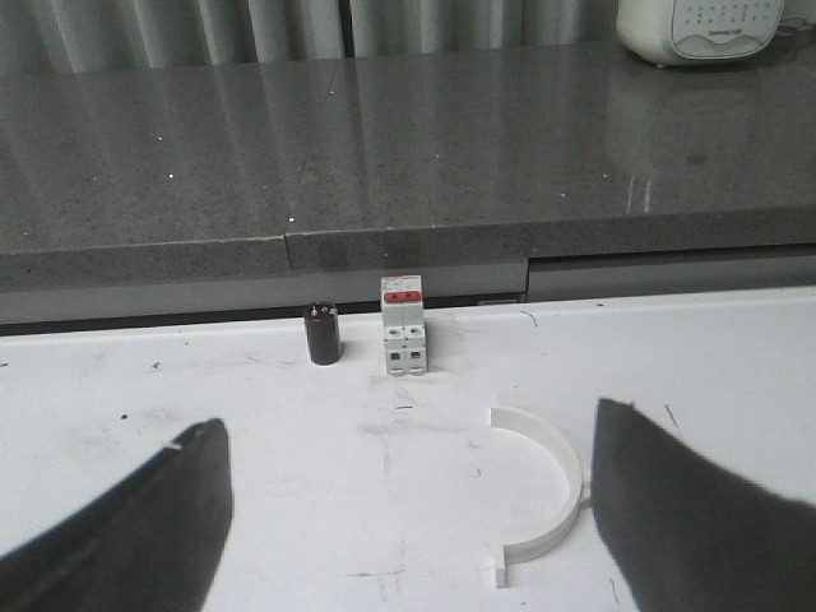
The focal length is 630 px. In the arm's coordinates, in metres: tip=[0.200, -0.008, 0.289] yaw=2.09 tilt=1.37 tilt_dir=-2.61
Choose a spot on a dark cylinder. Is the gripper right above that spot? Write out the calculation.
Dark cylinder: pixel (319, 315)
Where the gripper would land: below the image
Error right in the image ~ -0.093 m
Error up in the image ~ 0.363 m
Image right, in the arm's axes = (cos(yaw), sin(yaw)) = (cos(2.09), sin(2.09)) = (-0.496, 0.868)
Image up, in the arm's axes = (-sin(yaw), cos(yaw)) = (-0.868, -0.496)
Move = error right * image right + error up * image up = -0.093 * (-0.496, 0.868) + 0.363 * (-0.868, -0.496) = (-0.269, -0.261) m
Target = tip + move = (0.200, -0.008) + (-0.269, -0.261) = (-0.069, -0.269) m
Length of the move = sqrt((-0.269)**2 + (-0.261)**2) = 0.375 m
Lined up (within 0.02 m)? 0.375 >= 0.02, so no
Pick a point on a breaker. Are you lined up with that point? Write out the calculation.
Breaker: pixel (400, 292)
Where the gripper would land: below the image
Error right in the image ~ -0.022 m
Error up in the image ~ 0.360 m
Image right, in the arm's axes = (cos(yaw), sin(yaw)) = (cos(2.09), sin(2.09)) = (-0.496, 0.868)
Image up, in the arm's axes = (-sin(yaw), cos(yaw)) = (-0.868, -0.496)
Move = error right * image right + error up * image up = -0.022 * (-0.496, 0.868) + 0.360 * (-0.868, -0.496) = (-0.302, -0.198) m
Target = tip + move = (0.200, -0.008) + (-0.302, -0.198) = (-0.102, -0.206) m
Length of the move = sqrt((-0.302)**2 + (-0.198)**2) = 0.361 m
Lined up (within 0.02 m)? 0.361 >= 0.02, so no
